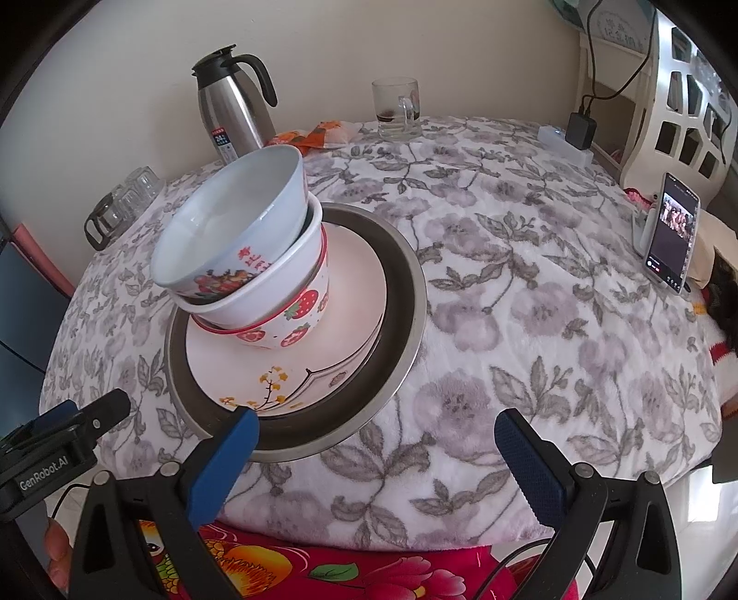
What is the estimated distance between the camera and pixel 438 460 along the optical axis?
192 millimetres

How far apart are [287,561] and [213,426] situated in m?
0.111

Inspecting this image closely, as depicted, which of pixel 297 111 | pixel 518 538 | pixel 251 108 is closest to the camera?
pixel 518 538

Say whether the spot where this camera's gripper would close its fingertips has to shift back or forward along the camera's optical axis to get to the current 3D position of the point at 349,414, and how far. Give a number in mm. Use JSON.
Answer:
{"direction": "forward", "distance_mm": 35}

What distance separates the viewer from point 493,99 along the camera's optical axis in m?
0.445

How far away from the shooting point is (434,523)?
167 mm

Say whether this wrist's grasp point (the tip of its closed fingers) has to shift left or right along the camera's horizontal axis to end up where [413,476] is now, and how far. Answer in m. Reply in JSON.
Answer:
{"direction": "right", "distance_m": 0.028}

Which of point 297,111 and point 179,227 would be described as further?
point 297,111

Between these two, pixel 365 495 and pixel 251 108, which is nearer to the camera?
pixel 365 495

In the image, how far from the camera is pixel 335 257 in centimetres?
23.6

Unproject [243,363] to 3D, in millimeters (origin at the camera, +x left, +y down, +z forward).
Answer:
(108, 31, 215)

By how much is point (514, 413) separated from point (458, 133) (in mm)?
526

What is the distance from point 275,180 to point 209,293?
87 mm

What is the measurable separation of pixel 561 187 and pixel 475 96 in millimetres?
333

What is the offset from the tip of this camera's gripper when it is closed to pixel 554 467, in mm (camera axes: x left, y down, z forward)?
(-52, 5, -66)

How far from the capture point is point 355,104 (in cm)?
48.8

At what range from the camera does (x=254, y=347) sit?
0.221 m

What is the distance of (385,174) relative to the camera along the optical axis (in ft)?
1.228

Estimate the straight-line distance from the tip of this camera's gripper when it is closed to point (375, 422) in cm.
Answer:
9.3

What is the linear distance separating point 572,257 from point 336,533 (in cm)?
35.7

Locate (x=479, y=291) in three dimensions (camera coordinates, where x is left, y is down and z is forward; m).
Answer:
(-0.101, -0.032, 0.257)

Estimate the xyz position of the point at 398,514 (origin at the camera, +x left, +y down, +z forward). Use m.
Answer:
(-0.018, 0.138, 0.174)

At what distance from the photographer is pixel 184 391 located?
186mm

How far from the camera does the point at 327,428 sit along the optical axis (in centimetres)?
16.2

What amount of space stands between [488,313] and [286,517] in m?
0.247

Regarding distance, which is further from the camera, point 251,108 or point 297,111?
point 297,111

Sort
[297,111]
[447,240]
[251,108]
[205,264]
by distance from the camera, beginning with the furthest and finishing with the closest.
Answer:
[297,111]
[251,108]
[447,240]
[205,264]
